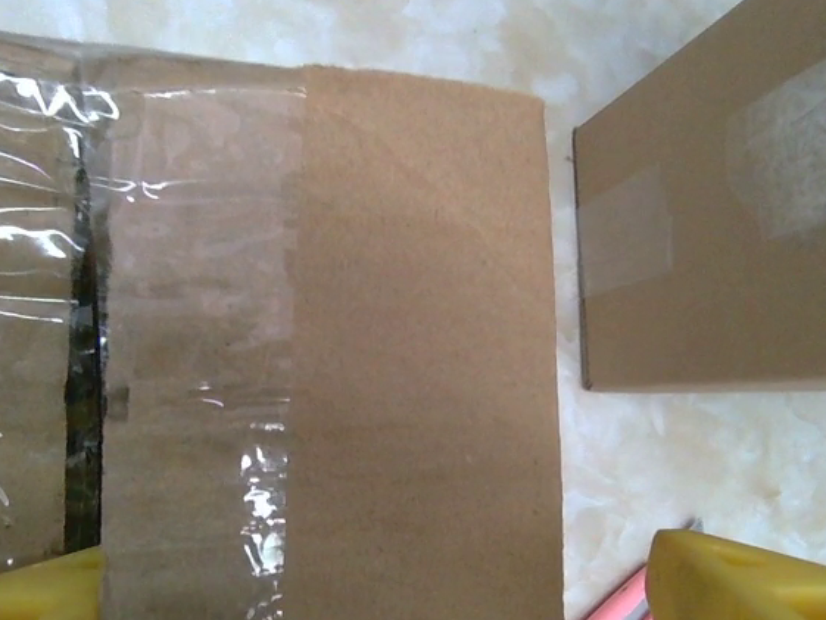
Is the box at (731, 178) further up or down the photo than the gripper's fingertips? up
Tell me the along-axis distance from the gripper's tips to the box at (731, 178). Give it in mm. 129
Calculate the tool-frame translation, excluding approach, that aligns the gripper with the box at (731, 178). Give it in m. right: 0.106, up: 0.037
